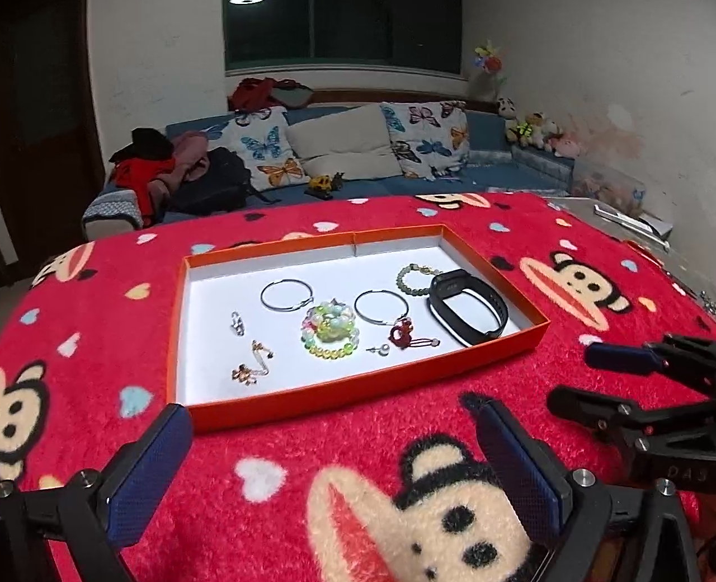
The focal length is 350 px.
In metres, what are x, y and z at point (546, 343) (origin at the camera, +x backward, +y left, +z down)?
(-0.288, -0.180, 0.048)

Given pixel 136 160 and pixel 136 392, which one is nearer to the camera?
pixel 136 392

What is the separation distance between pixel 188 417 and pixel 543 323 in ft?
0.873

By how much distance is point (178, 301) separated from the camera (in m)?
0.267

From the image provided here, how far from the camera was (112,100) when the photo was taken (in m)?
1.331

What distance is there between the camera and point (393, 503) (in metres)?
0.168

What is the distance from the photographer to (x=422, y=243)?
0.406 metres

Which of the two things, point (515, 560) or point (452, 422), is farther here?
point (452, 422)

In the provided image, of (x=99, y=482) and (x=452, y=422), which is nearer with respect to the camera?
(x=99, y=482)

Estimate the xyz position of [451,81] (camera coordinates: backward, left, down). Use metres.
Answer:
(-2.531, -0.847, -1.826)

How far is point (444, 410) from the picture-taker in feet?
0.737

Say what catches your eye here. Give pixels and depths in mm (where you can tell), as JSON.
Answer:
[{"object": "red cloth", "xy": [276, 531], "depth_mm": 150}, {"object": "red knot charm", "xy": [402, 332], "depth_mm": 271}, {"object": "orange tray", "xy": [366, 394], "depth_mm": 223}, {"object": "sofa", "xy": [343, 162], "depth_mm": 1712}, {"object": "green bead bracelet", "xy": [413, 279]}, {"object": "black watch band", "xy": [469, 315]}]

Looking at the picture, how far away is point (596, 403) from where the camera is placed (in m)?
0.139

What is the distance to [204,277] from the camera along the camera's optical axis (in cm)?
33.2

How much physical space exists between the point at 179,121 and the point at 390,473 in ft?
6.705

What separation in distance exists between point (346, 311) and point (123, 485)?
226 millimetres

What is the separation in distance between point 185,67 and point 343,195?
3.904 feet

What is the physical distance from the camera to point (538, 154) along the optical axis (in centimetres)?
191.7
